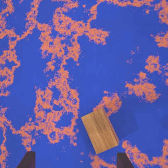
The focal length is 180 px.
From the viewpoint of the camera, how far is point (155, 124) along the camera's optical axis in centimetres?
21.2

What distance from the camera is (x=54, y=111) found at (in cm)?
24.2

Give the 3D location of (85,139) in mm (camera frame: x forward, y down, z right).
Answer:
(227, 70, 2)

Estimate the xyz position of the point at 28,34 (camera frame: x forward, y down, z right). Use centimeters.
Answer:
(27.2, -7.6, -8.6)

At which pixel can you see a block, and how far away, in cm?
(100, 130), 19.3 cm

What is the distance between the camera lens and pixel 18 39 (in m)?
0.274

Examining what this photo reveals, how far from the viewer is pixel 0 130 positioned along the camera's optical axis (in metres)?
0.256

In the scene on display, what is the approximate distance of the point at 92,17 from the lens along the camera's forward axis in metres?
0.252

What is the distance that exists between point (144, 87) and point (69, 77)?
3.87 inches

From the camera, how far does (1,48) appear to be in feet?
0.915

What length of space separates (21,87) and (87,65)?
4.05 inches

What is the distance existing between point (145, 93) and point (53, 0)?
19.1cm

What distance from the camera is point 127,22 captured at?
24.0 cm

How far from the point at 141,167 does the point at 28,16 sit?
0.262 meters

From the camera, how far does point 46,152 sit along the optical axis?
23.5 cm
